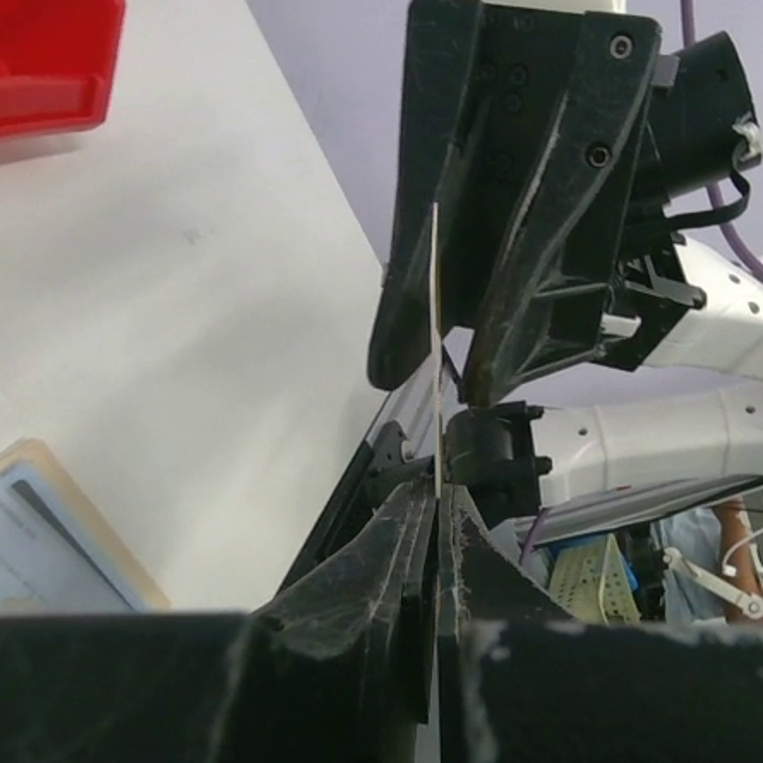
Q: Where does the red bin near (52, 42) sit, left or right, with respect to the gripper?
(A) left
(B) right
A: A
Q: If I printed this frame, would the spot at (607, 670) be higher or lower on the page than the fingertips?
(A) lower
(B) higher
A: A
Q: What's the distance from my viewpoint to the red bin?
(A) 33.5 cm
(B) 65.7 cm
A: A
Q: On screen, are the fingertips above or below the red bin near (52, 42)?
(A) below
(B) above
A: A
